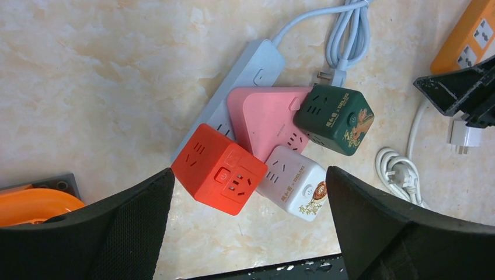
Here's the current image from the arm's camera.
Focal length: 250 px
Question: To slide the dark green cube socket away from the centre of the photo, which side of it should I push, left or right?
Answer: Left

Question: Between saying the dark green cube socket is on the photo's right and saying it is on the photo's left, which is accurate, the first or the second?
Answer: The first

Question: If a gradient fades the image to black at its bottom edge, which of the pink triangular power strip or the white plug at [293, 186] would be dimmed more?
Answer: The white plug

